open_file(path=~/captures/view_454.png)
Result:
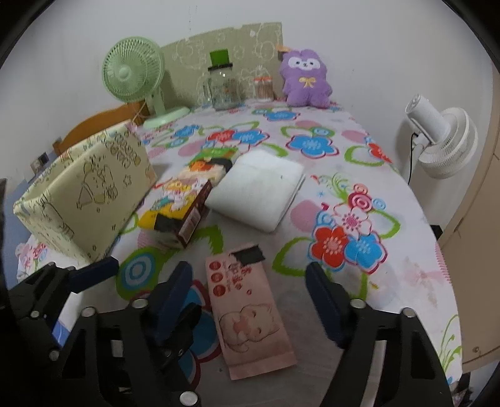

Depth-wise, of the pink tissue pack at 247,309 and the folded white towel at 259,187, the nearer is the pink tissue pack.
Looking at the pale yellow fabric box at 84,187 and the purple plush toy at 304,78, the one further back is the purple plush toy.
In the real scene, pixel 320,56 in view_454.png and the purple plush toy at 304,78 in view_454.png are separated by 17.1 cm, point to point.
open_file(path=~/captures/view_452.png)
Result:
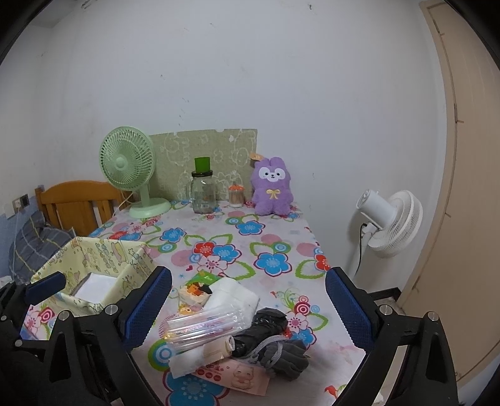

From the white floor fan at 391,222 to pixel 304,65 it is 68.7 cm.
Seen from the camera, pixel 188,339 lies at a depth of 18.3 cm.
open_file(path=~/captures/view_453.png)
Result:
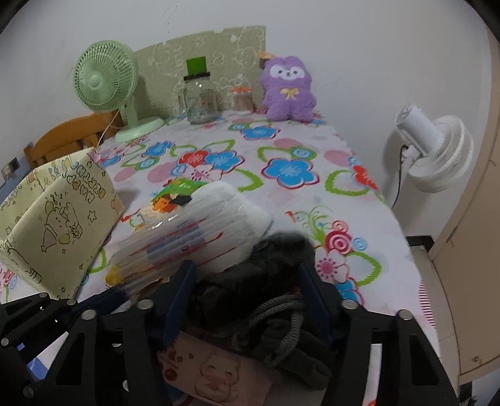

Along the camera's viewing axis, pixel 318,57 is 47.3 cm out.
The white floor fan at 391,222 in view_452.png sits 57.8 cm from the camera.
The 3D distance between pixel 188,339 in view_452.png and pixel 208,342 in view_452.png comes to 2.7 cm.
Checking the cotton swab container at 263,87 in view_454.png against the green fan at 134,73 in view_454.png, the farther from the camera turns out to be the cotton swab container.
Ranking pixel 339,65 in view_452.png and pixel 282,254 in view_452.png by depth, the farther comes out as pixel 339,65 in view_452.png.
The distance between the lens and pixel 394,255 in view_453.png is 15.7 cm.
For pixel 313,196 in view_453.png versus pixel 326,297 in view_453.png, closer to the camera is pixel 326,297 in view_453.png.
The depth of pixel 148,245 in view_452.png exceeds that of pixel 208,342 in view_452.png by 26.6 cm.
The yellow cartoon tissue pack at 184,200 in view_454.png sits 17.1 cm from the camera.
